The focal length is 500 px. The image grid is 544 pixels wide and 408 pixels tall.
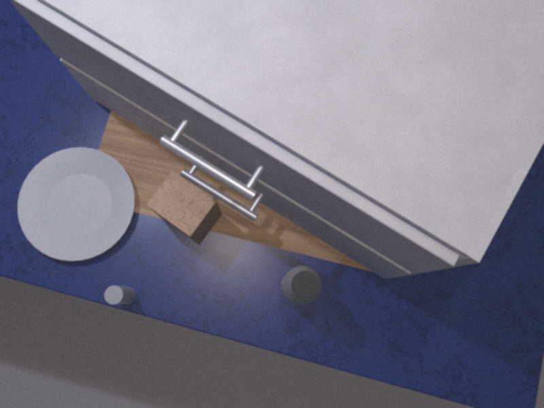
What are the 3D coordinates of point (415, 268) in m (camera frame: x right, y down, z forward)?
(0.154, 0.070, 0.540)

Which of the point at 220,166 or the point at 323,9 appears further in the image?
the point at 220,166

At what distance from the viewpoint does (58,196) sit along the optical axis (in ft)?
2.354

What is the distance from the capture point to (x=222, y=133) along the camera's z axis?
19.32 inches

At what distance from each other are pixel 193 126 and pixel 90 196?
26.5cm

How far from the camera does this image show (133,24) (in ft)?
1.551

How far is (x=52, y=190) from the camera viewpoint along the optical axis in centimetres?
71.9

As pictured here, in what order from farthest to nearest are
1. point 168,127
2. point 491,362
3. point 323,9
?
1. point 491,362
2. point 168,127
3. point 323,9

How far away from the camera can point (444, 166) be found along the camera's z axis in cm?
45.2

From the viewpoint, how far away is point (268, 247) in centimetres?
71.4

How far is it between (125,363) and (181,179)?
866 millimetres

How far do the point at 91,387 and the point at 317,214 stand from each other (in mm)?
1012

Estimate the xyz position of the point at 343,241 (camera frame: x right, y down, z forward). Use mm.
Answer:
(89, 46, 626)

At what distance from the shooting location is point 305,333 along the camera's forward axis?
0.692 m

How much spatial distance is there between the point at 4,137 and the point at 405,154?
0.589 metres

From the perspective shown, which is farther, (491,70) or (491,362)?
(491,362)

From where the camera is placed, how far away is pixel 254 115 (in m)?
0.458
